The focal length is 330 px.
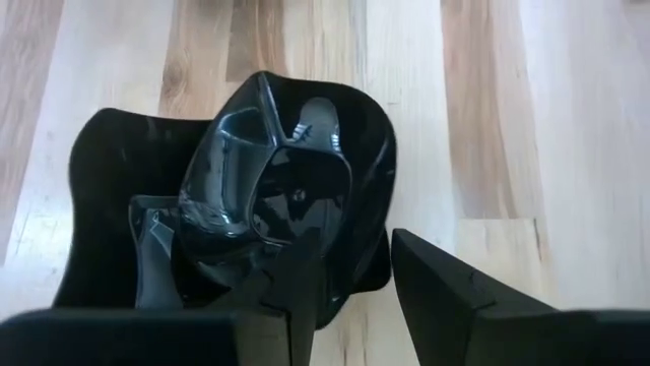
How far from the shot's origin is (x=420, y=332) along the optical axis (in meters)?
0.08

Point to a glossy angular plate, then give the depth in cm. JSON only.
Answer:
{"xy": [284, 183], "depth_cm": 13.4}

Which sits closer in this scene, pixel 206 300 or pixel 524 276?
pixel 206 300

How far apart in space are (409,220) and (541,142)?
79mm

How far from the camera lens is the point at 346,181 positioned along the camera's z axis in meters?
0.13

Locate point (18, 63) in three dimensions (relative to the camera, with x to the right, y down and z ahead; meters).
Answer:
(-0.219, -0.086, 0.233)

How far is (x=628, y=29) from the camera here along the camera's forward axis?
176mm

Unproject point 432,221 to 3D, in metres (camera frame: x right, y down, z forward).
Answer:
(0.055, 0.019, 0.169)

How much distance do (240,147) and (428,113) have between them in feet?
0.35

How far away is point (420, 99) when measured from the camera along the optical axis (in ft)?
0.61

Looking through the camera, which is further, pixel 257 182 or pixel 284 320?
pixel 257 182

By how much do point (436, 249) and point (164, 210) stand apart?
0.357ft

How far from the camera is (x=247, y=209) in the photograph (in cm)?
13.2

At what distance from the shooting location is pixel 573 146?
0.17 metres

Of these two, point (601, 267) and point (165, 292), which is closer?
point (165, 292)

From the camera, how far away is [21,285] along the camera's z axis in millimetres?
195

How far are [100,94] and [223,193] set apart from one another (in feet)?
0.50

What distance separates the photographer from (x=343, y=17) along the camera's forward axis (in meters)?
0.20
